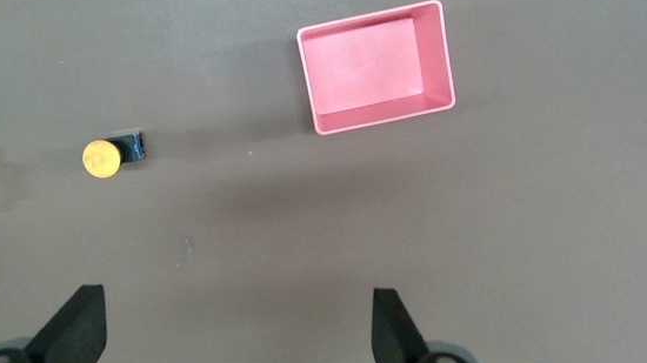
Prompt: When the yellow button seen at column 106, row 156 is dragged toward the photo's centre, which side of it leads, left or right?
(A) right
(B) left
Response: A

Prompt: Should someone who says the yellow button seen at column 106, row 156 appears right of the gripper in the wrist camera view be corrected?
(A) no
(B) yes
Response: B

